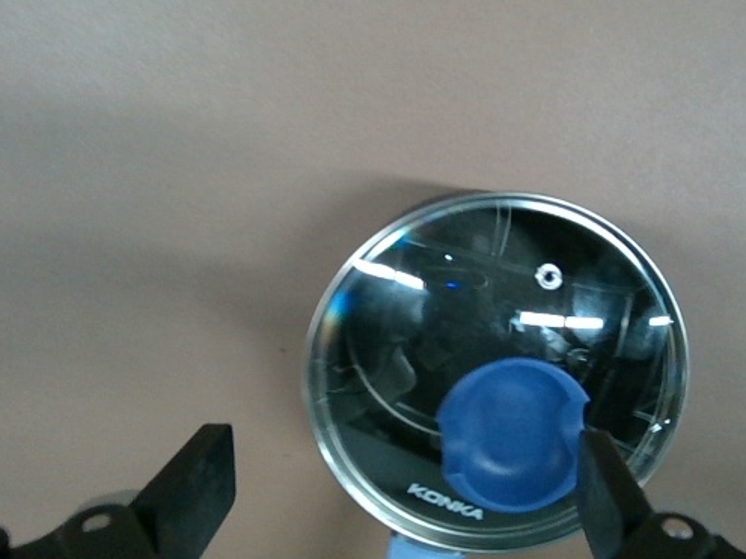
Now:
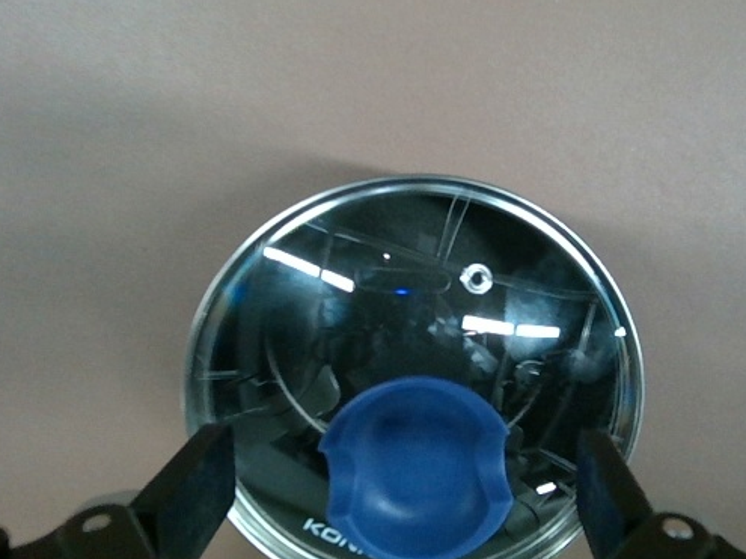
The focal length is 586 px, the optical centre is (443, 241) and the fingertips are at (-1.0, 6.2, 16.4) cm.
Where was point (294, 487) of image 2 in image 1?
[384, 458]
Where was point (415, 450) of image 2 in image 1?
[512, 417]
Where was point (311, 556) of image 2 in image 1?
[410, 517]
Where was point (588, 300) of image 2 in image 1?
[627, 293]
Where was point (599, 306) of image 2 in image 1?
[643, 298]
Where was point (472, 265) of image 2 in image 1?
[544, 265]
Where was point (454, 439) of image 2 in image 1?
[543, 408]
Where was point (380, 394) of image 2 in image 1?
[484, 372]
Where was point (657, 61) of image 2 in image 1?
[679, 76]
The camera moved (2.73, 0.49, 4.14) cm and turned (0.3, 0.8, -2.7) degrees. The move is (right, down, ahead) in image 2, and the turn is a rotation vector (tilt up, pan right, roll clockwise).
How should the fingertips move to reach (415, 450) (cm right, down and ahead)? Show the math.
Match in image 1: (512, 417)
Lens distortion: small
With the camera's turn undone = (512, 417) rotated by (-0.3, -0.8, 2.7) degrees = (495, 423)
Disparity in x = 495 - 415 = 80 px
Pixels from centre = 495 - 443 = 52 px
Depth = (focal length * move right - pixels from centre * move ahead) / disparity = (586 * 2.73 - 52 * 4.14) / 80 = (1599.78 - 215.28) / 80 = 1384.5 / 80 = 17.3 cm
Right of the camera = (x - centre x) * depth / focal length = (415 - 443) * 17.3 / 586 = -0.8 cm
Down from the camera = (y - centre y) * depth / focal length = (450 - 241) * 17.3 / 586 = 6.2 cm
Offset = (right, down, depth) - fingertips = (-0.8, 6.2, 17.3) - (-1.0, 6.2, 16.4) = (0.2, 0.0, 0.9) cm
If I closed now, would that point be between the fingertips? maybe
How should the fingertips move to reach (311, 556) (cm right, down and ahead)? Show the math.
Match in image 1: (410, 517)
Lens distortion: small
With the camera's turn undone = (410, 517) rotated by (-0.3, -0.8, 2.7) degrees = (389, 519)
Disparity in x = 389 - 311 = 78 px
Pixels from centre = 389 - 443 = -54 px
Depth = (focal length * move right - pixels from centre * move ahead) / disparity = (586 * 2.73 - (-54) * 4.14) / 78 = (1599.78 - (-223.56)) / 78 = 1823.34 / 78 = 23.4 cm
Right of the camera ≈ -5.3 cm
Down from the camera ≈ 12.8 cm
Offset = (right, down, depth) - fingertips = (-5.3, 12.8, 23.4) - (-1.0, 6.2, 16.4) = (-4.3, 6.6, 7.0) cm
If I closed now, would that point be between the fingertips? no
